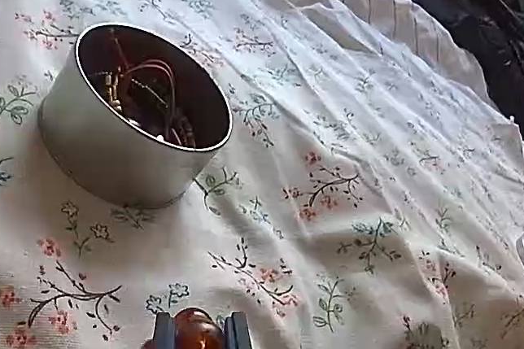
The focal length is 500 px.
If the metal tin at 103,152 were nudged away from the picture's centre line, which way would it travel, left or right?
left
Suppose the robot wants the metal tin at 103,152 to leave its view as fast as possible. Should it rotate the camera left or right?
right
